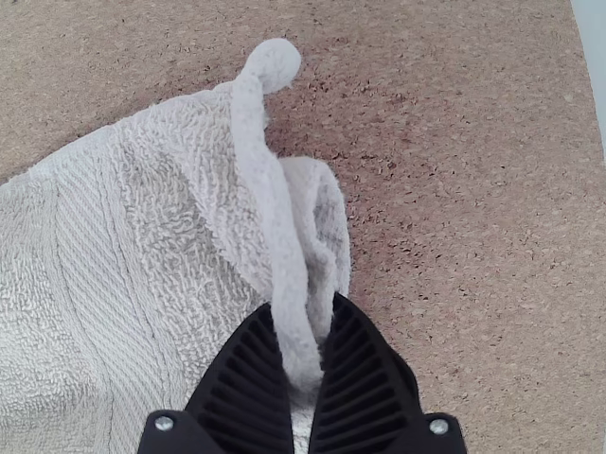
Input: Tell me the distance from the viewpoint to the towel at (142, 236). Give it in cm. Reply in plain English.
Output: The depth of the towel at (142, 236) is 12.4 centimetres.
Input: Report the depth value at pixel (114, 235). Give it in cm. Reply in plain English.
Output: Looking through the camera, pixel (114, 235) is about 12.5 centimetres away.
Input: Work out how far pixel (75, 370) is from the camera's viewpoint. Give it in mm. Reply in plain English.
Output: Pixel (75, 370) appears at a camera distance of 128 millimetres.
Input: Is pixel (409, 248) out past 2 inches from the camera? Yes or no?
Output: Yes.
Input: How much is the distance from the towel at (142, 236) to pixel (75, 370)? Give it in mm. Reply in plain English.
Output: As the crow flies, the towel at (142, 236) to pixel (75, 370) is 45 millimetres.
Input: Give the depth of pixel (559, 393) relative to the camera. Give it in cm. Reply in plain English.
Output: From where the picture was taken, pixel (559, 393) is about 12.3 centimetres away.
